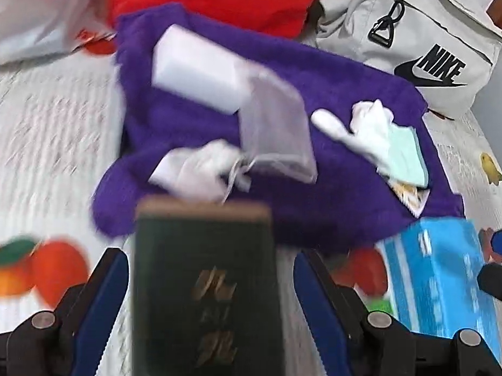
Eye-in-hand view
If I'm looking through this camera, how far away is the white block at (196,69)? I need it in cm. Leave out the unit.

25.4

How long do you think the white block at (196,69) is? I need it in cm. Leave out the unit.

8.5

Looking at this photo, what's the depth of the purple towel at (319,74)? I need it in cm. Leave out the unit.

35.9

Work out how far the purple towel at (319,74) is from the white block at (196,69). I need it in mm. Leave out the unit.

176

